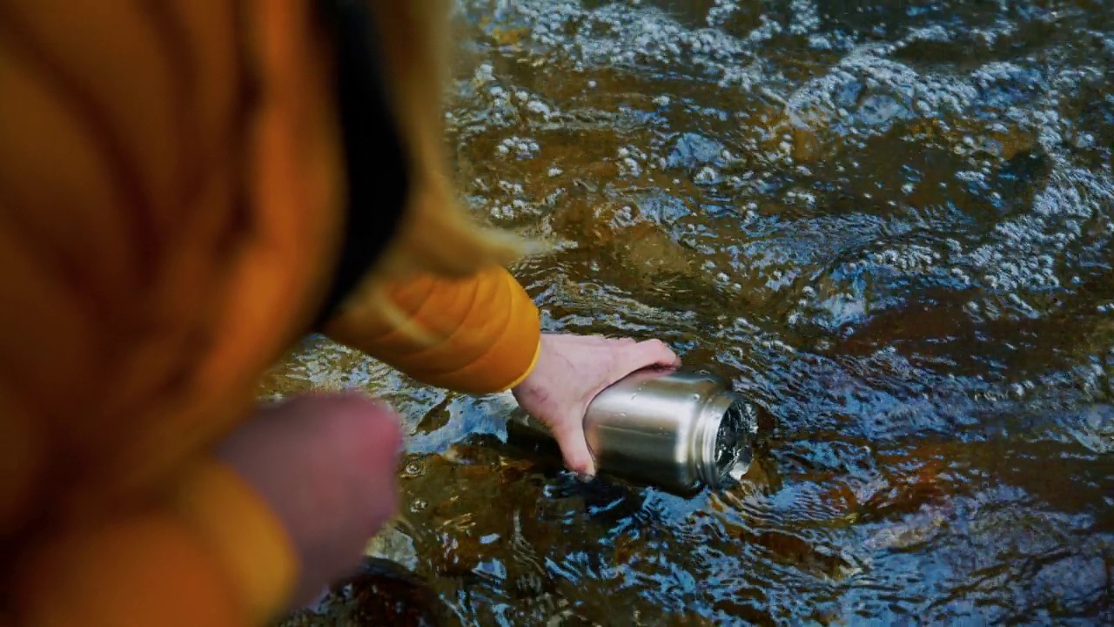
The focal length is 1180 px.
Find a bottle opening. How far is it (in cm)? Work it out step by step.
Location: (734, 443)
Edge pixels: (727, 484), (742, 401)
Size in the image = sqrt((742 - 727)**2 + (484 - 401)**2) = 84 px
Actual size ~ 6.7 cm
Depth = focal length * actual size / size in the image = 1180 * 6.7 / 84 = 94.1 cm
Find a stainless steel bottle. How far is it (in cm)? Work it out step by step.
Location: (667, 431)
Edge pixels: (509, 417), (752, 437)
Size in the image = sqrt((752 - 509)**2 + (437 - 417)**2) = 244 px
Actual size ~ 18.5 cm
Depth = focal length * actual size / size in the image = 1180 * 18.5 / 244 = 89.5 cm
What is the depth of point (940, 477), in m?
0.941
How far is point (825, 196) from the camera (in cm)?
122.8
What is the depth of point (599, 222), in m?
1.224
